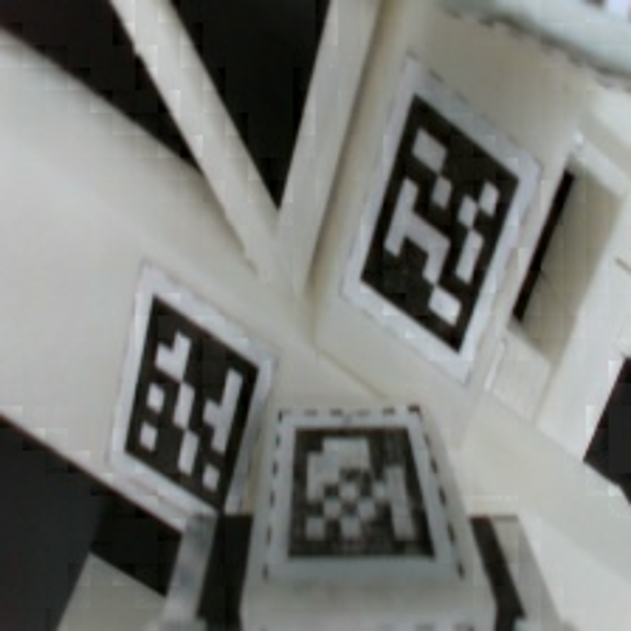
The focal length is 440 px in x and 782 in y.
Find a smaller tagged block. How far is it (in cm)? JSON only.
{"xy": [192, 392], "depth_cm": 8.1}
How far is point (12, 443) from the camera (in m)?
0.193
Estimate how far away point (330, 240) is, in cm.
7.9
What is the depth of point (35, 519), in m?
0.203
